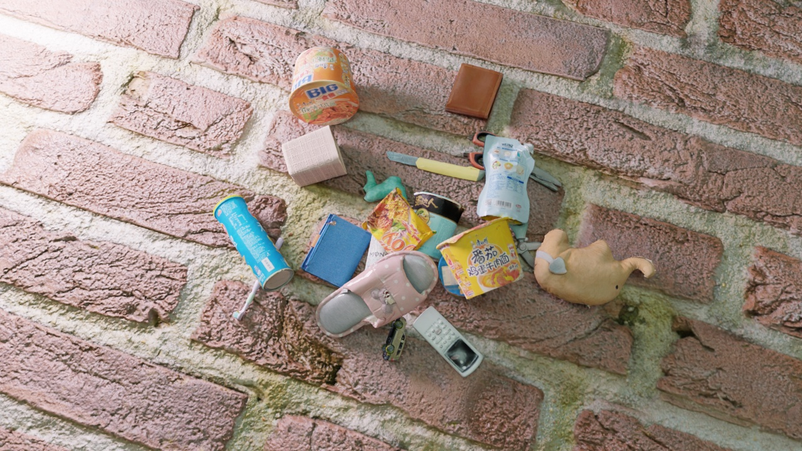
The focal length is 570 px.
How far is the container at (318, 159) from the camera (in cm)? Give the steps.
Endpoints: (287, 169), (339, 150)
Actual size ≈ 11.8 cm
Size in pixels = √((339 − 287)² + (169 − 150)²) = 55 px
Depth = focal length × actual size ÷ size in pixels = 570 × 11.8 ÷ 55 = 122.3 cm
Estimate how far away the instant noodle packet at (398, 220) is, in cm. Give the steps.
Endpoints: (377, 204), (418, 248)
Actual size ≈ 11.6 cm
Size in pixels = √((418 − 377)² + (248 − 204)²) = 60 px
Depth = focal length × actual size ÷ size in pixels = 570 × 11.6 ÷ 60 = 110.2 cm
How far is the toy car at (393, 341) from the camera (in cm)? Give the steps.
Endpoints: (403, 317), (386, 360)
Actual size ≈ 9.0 cm
Size in pixels = √((403 − 386)² + (360 − 317)²) = 46 px
Depth = focal length × actual size ÷ size in pixels = 570 × 9.0 ÷ 46 = 111.5 cm
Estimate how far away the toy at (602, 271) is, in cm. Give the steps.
Endpoints: (539, 245), (653, 274)
Actual size ≈ 23.0 cm
Size in pixels = √((653 − 539)² + (274 − 245)²) = 118 px
Depth = focal length × actual size ÷ size in pixels = 570 × 23.0 ÷ 118 = 111.1 cm
